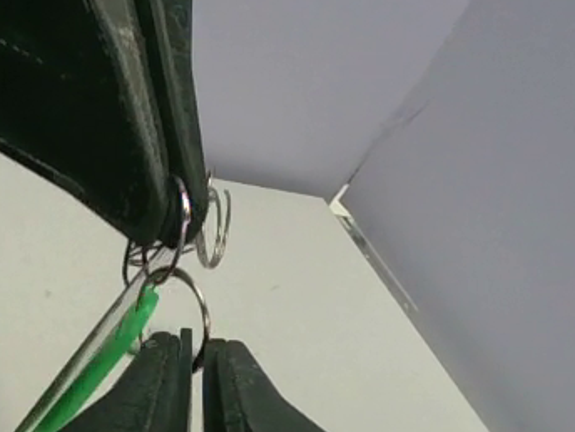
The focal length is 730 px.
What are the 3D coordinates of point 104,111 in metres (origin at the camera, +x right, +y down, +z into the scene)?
(-0.041, -0.023, 0.159)

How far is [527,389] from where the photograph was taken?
32.34 inches

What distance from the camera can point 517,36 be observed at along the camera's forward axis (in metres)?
0.88

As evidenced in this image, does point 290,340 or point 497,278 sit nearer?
point 290,340

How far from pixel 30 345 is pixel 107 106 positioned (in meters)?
0.43

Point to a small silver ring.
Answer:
(181, 292)

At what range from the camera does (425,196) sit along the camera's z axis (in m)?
0.96

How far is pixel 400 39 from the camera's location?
924mm

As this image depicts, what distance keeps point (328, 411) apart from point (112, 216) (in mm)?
545

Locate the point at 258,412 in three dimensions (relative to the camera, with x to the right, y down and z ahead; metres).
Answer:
(-0.004, 0.027, 0.099)

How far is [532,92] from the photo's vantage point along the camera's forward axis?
2.806 feet

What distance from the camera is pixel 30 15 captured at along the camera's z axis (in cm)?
17.4

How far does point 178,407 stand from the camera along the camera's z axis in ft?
0.37

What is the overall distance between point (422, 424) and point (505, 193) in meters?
0.29

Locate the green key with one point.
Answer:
(94,369)

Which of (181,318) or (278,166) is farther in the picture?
(278,166)

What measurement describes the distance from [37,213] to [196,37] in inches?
10.40

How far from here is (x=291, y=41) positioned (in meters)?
0.85

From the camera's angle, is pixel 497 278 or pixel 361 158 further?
pixel 361 158
